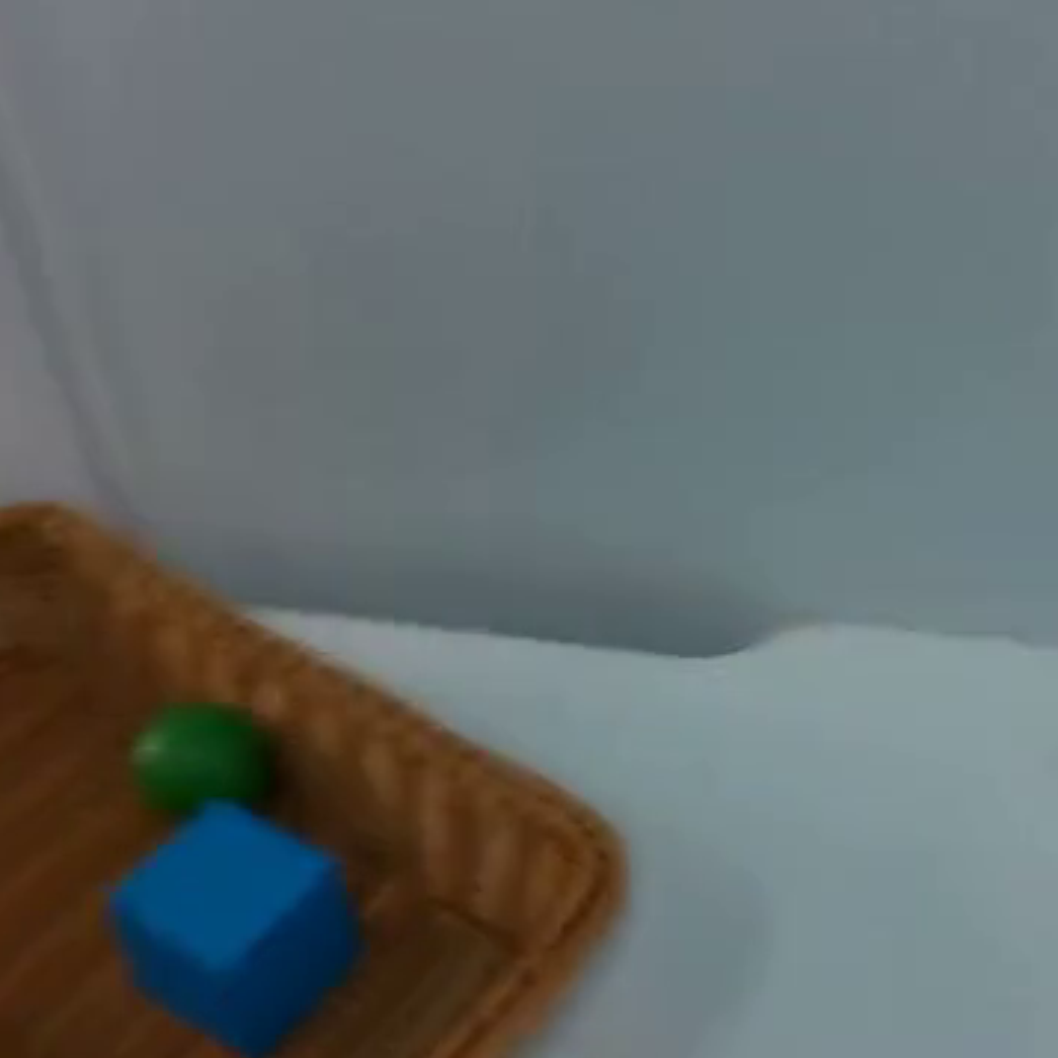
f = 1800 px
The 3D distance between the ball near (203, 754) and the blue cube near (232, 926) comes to 9.0cm.
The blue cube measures 7.0cm across.
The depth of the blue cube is 54.3cm.
